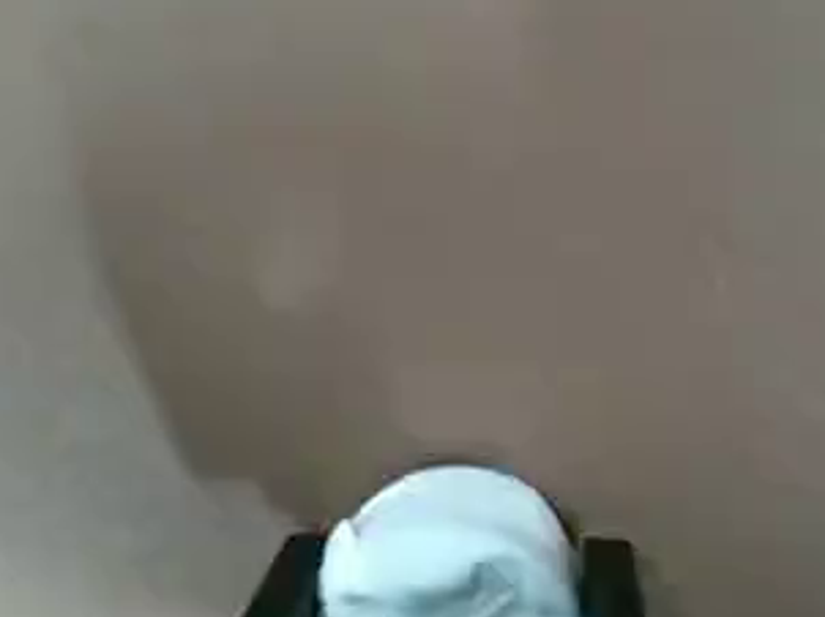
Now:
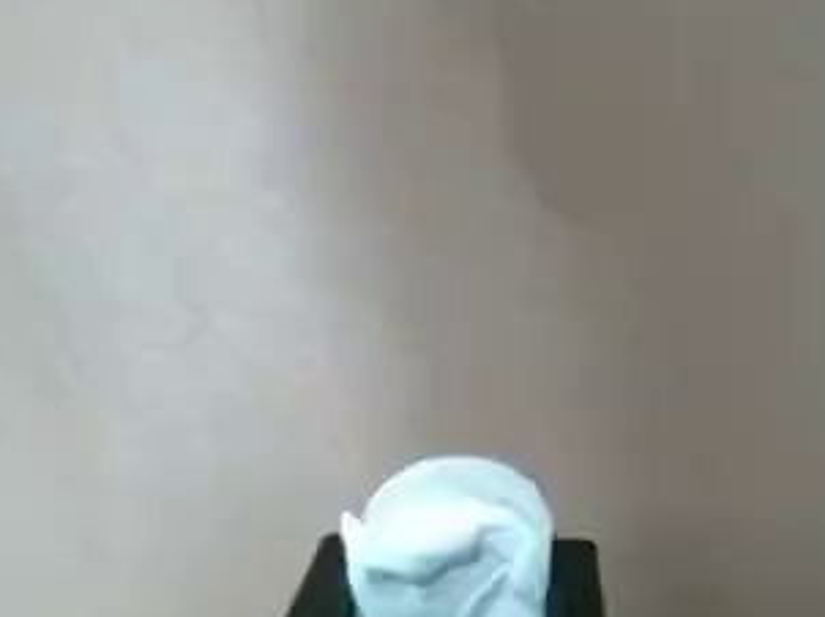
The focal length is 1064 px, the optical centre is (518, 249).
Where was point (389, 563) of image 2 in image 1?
moved
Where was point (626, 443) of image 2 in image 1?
[731, 565]
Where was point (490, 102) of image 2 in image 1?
[486, 22]
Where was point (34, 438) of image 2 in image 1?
out of view
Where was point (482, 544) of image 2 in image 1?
moved
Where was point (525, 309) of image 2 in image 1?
[562, 366]
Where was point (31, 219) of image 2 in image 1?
out of view
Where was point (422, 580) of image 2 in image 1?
moved
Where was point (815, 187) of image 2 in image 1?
out of view
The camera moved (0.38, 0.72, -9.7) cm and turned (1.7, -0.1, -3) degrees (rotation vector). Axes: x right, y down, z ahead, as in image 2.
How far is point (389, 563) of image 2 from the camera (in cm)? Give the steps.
In image 1: it moved, so can't triangulate
Depth by eye ≈ 14.0 cm
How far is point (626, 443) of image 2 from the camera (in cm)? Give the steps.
In image 1: (731, 565)
Lens distortion: small
With the camera's turn undone = (731, 565) rotated by (-1.7, 0.1, 3) degrees = (717, 611)
Parallax in y = 611 − 443 = 168 px
Pixels from centre = 611 − 249 = 362 px
Depth = (focal length × move down − pixels from centre × move ahead) ÷ parallax = (1064 × 0.72 − 362 × (-9.7)) ÷ 168 = (766.08 − (-3511.4)) ÷ 168 = 4277.48 ÷ 168 = 25.5 cm
